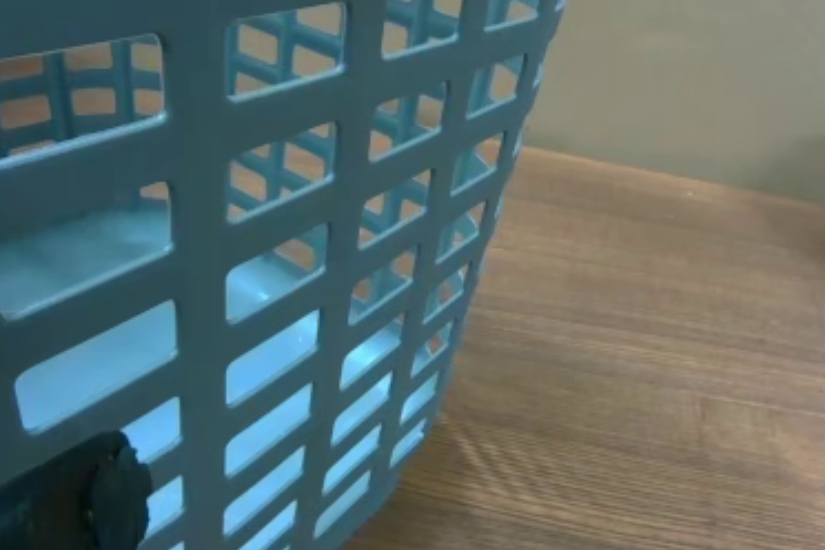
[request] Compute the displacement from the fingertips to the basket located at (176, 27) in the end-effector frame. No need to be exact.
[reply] Left: 4 cm, then up: 5 cm, then forward: 3 cm
